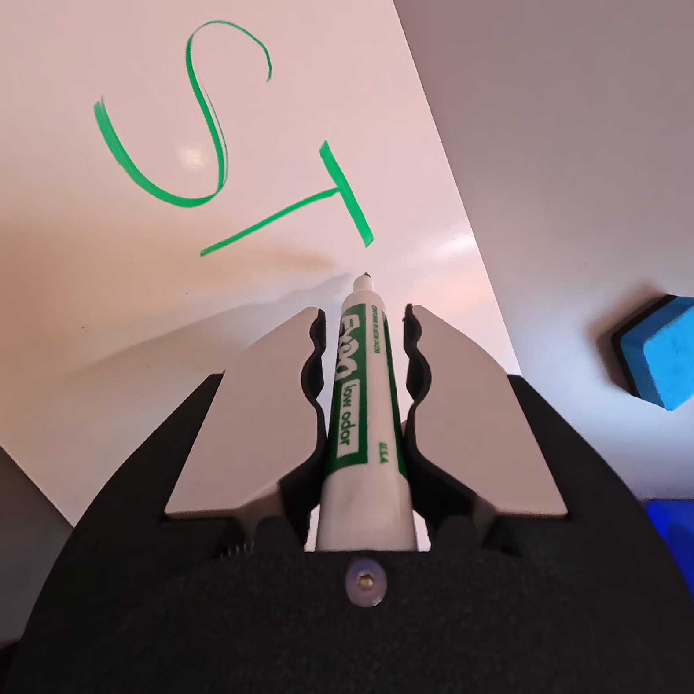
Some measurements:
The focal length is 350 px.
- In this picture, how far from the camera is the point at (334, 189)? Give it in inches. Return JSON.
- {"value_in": 6.2}
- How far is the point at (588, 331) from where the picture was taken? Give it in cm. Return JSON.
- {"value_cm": 19.8}
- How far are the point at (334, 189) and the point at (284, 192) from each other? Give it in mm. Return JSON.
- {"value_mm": 22}
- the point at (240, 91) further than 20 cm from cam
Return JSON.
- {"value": false}
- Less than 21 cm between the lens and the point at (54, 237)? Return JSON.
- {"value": true}
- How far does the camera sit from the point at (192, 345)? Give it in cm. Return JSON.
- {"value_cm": 16.4}
